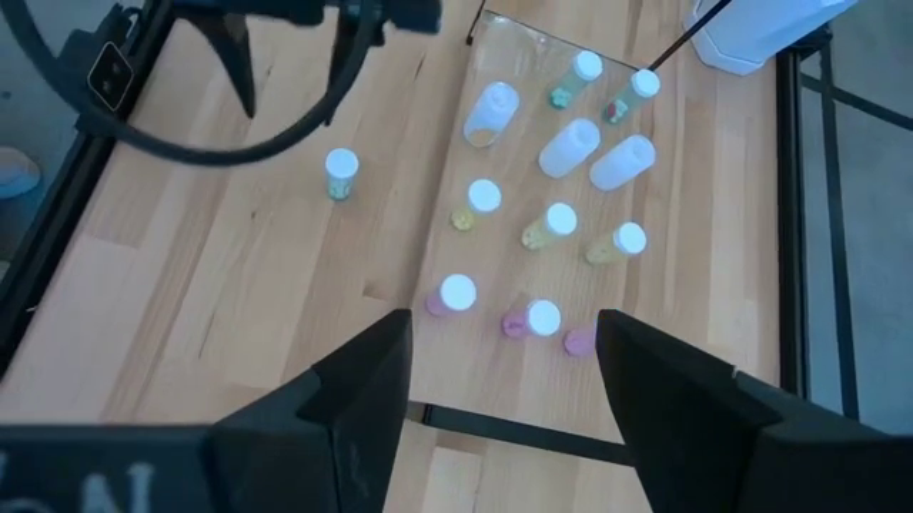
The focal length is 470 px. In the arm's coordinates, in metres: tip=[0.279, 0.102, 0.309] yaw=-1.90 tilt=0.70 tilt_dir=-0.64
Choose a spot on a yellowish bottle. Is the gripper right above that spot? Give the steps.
Yellowish bottle: at (552, 227)
Going straight down, the gripper lands at: (377, 379)
Gap right in the picture ≈ 0.123 m
Gap up in the picture ≈ 0.116 m
Picture right, in the arm's axes = (cos(yaw), sin(yaw)) = (cos(-1.90), sin(-1.90)) = (-0.323, -0.946)
Picture up, in the arm's axes = (-sin(yaw), cos(yaw)) = (0.946, -0.323)
Move = gap right * picture right + gap up * picture up = 0.123 * (-0.323, -0.946) + 0.116 * (0.946, -0.323) = (0.070, -0.154) m
Target = tip + move = (0.279, 0.102) + (0.070, -0.154) = (0.349, -0.052) m
Length of the move = sqrt(0.070^2 + (-0.154)^2) = 0.169 m
Lined up (within 0.02 m)? 0.169 >= 0.02, so no
